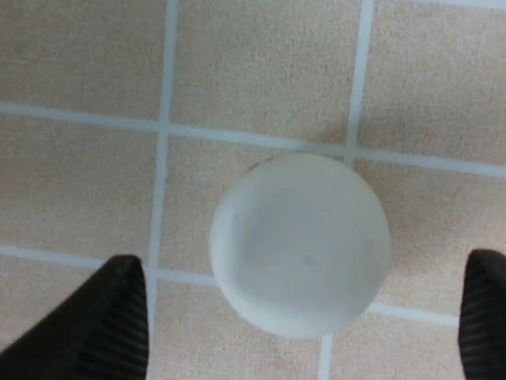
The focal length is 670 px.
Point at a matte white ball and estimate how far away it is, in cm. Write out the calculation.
Pixel: (302, 238)
Endpoints: (236, 310), (364, 181)
Span in the image = √((364 − 236)² + (310 − 181)²) = 182 px
True span ≈ 3.7 cm
Distance from the camera = focal length × true span / span in the image = 670 × 3.7 / 182 = 13.6 cm
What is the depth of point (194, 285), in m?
0.171
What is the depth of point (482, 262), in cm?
10.7
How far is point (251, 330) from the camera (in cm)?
17.1
